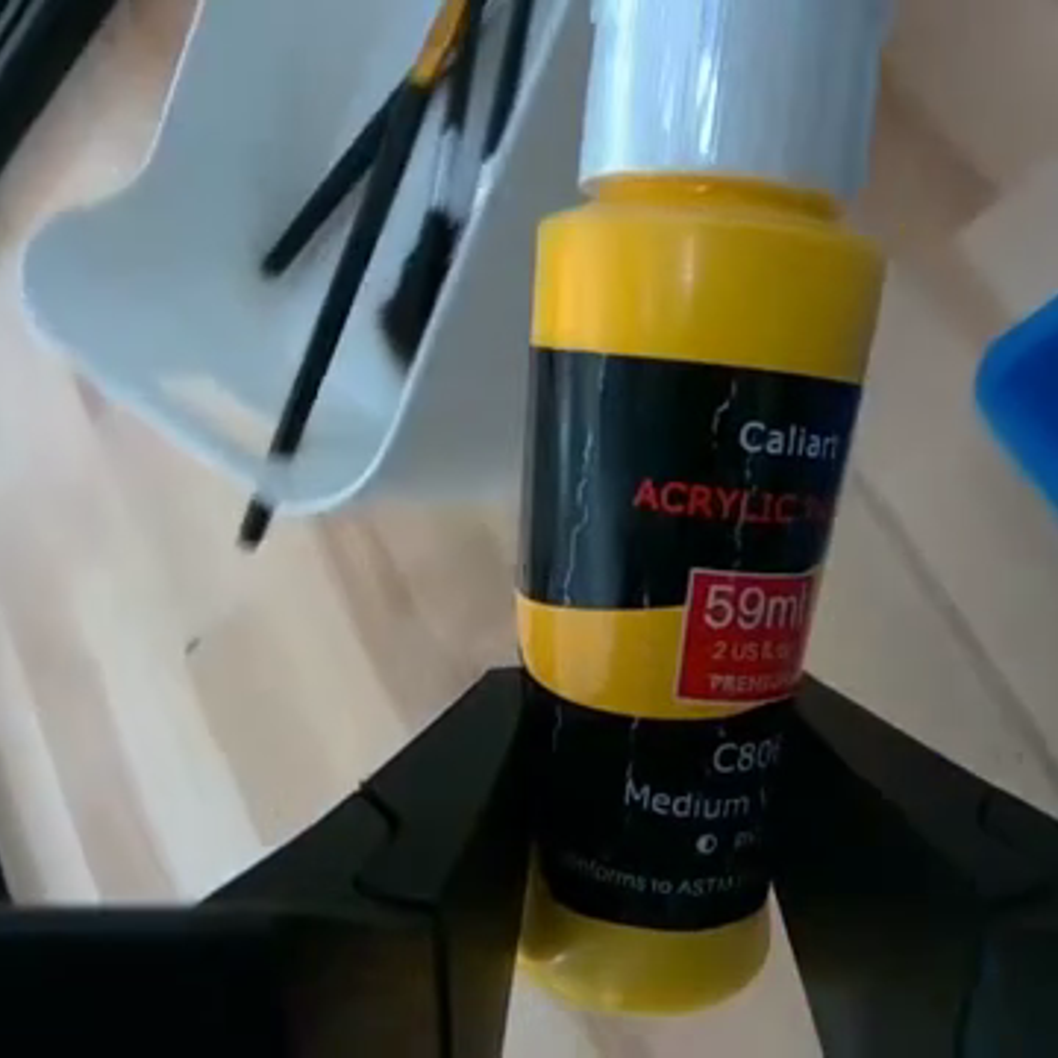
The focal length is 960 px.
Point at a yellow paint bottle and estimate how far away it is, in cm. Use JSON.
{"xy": [706, 295], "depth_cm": 7.6}
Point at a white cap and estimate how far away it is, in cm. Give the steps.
Pixel: (733, 92)
Opposite edges: (590, 81), (875, 100)
Size in pixels = sqrt((875 - 590)^2 + (100 - 81)^2) = 286 px
Real size: about 2.5 cm
Distance from the camera = focal length * real size / size in pixels = 960 * 2.5 / 286 = 8.4 cm
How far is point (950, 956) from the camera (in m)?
0.063
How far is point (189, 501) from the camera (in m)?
0.328
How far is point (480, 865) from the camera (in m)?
0.069
